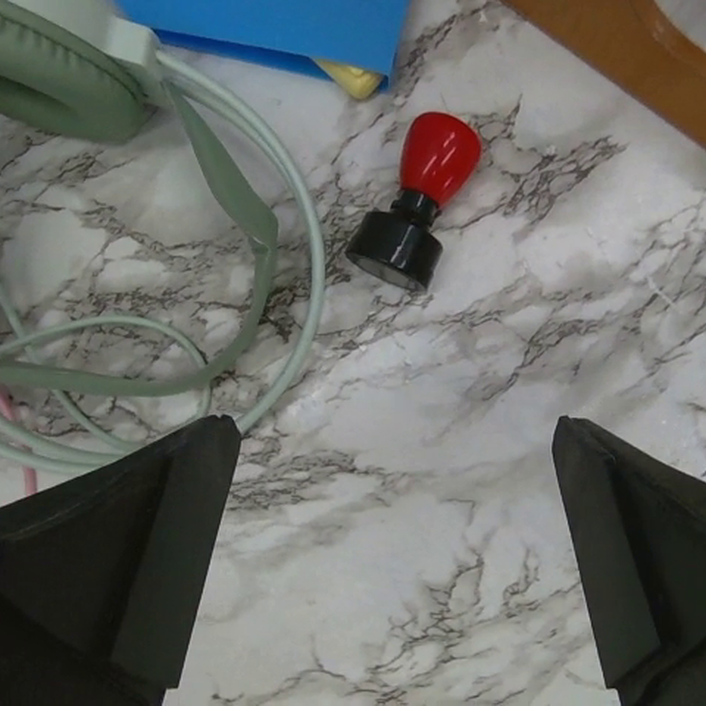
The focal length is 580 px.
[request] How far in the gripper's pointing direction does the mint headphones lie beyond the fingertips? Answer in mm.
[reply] roughly 140 mm
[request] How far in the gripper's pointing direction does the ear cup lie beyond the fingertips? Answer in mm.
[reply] roughly 130 mm
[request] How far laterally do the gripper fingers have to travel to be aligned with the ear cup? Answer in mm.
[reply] 138 mm to the left
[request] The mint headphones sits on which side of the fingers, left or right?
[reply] left
